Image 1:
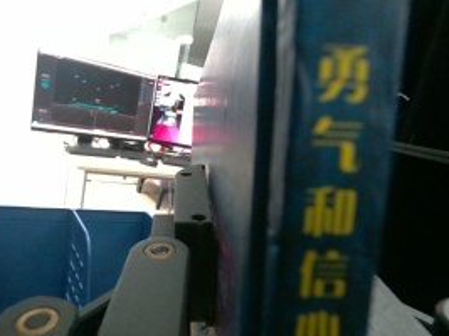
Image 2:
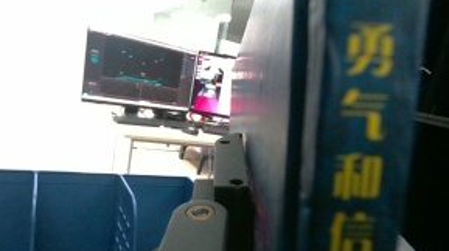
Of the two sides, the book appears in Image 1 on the right.
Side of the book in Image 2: right.
